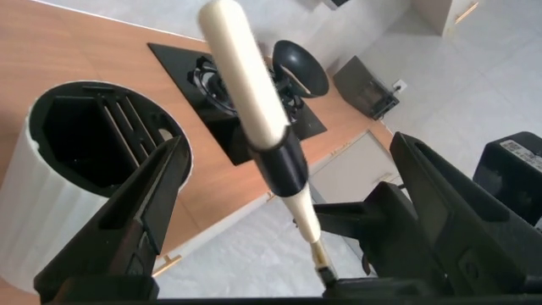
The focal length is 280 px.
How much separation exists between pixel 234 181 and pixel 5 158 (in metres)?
0.405

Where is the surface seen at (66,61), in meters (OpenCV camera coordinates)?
(-0.388, -0.180, 0.516)

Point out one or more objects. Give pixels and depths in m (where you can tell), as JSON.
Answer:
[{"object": "dark pan", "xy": [301, 68]}, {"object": "holder", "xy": [51, 211], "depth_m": 0.233}, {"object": "spatula handle", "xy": [241, 76]}, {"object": "black hob", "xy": [212, 80], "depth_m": 0.830}]

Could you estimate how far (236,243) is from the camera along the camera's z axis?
1.568 m

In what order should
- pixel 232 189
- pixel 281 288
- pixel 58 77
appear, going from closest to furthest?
1. pixel 58 77
2. pixel 232 189
3. pixel 281 288

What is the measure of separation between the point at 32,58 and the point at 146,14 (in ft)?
1.390

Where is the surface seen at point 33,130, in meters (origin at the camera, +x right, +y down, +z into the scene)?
(-0.182, -0.019, 0.208)

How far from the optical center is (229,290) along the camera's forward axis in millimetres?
1377

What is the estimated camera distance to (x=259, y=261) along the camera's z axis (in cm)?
162.3

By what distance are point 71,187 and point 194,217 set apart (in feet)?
1.022

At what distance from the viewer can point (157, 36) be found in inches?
32.33

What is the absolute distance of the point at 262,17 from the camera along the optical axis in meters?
1.036

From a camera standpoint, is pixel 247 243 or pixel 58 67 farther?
pixel 247 243

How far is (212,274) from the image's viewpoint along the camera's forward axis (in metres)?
1.351

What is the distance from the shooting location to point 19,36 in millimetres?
474

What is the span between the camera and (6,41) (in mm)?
449

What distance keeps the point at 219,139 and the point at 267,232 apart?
1215mm

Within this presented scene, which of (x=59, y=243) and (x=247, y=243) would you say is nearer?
(x=59, y=243)
